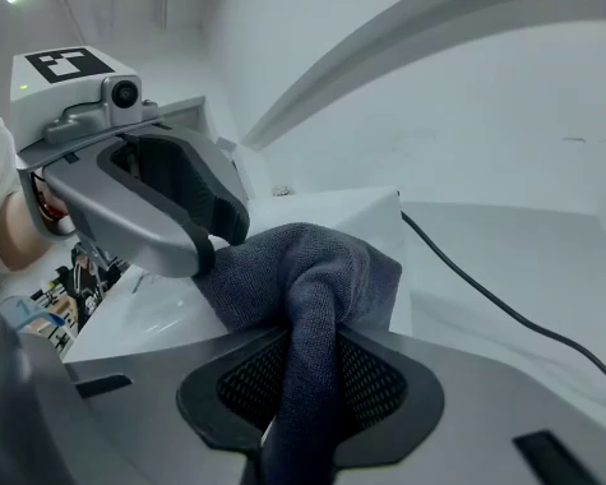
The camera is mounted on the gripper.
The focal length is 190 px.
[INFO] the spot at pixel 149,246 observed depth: 66 mm
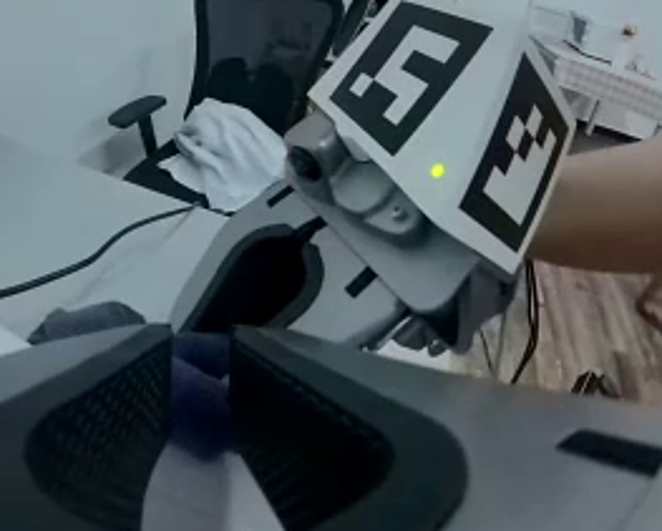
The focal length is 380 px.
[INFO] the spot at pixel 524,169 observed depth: 125 mm
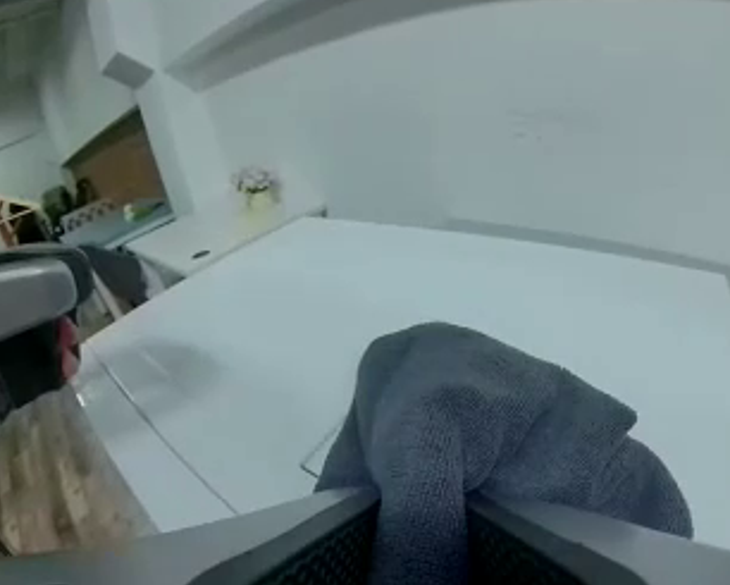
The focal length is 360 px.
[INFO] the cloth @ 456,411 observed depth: 99 mm
